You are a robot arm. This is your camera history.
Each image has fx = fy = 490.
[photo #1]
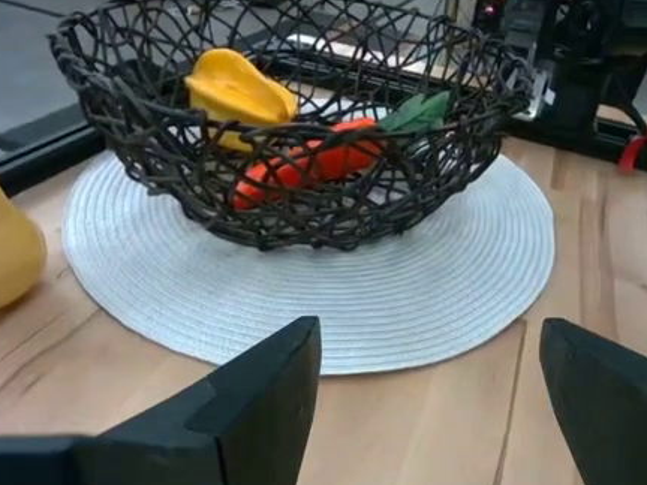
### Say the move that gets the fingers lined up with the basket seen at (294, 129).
Left: 5.7 centimetres, then up: 3.1 centimetres

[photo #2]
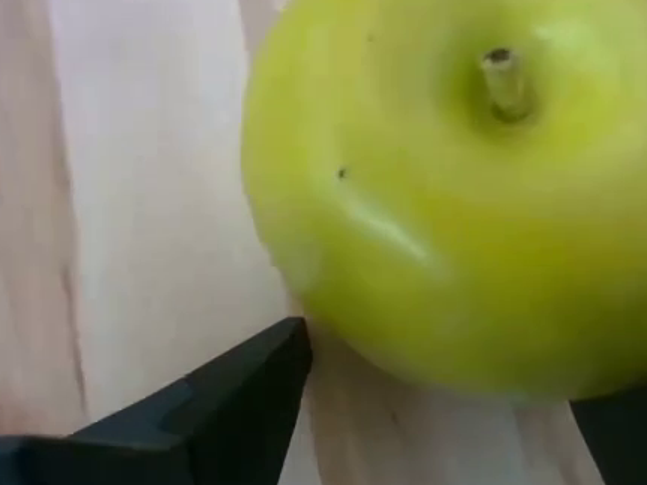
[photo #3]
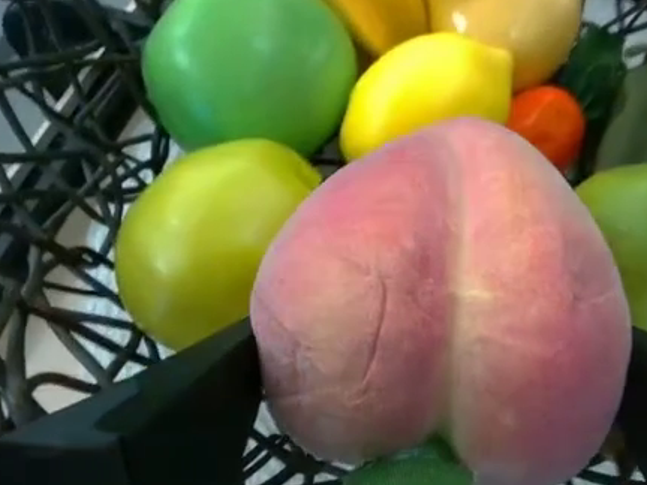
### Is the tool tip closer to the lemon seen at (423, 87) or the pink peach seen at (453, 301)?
The pink peach

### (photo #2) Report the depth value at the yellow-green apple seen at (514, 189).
5.9 centimetres

